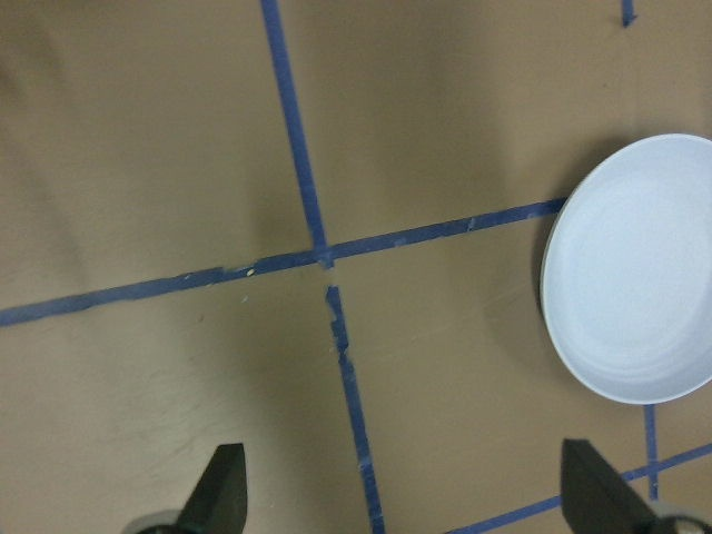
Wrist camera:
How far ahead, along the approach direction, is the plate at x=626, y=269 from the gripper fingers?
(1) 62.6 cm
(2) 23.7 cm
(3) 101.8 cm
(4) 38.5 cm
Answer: 2
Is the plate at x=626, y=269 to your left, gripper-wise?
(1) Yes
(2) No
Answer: 2
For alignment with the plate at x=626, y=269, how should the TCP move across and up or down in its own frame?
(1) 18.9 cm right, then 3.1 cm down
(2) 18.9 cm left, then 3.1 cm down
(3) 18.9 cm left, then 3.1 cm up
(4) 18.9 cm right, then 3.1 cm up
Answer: 4
